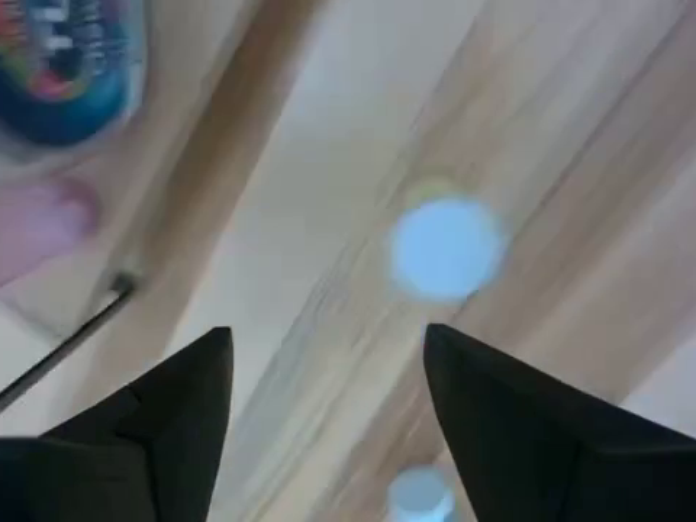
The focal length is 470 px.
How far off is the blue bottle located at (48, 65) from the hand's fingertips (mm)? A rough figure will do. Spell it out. Eighty-two millimetres.
